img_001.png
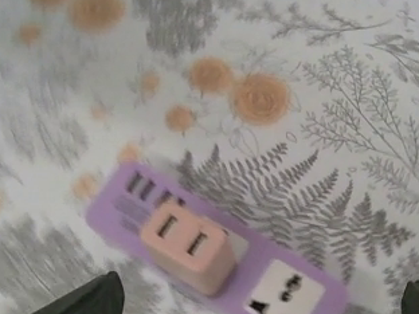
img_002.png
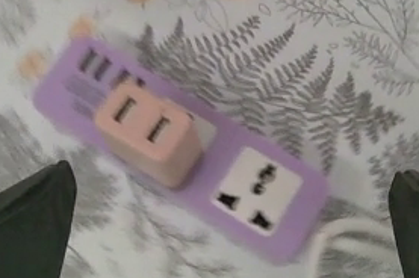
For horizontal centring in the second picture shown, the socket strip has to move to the right.
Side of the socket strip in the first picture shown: left.
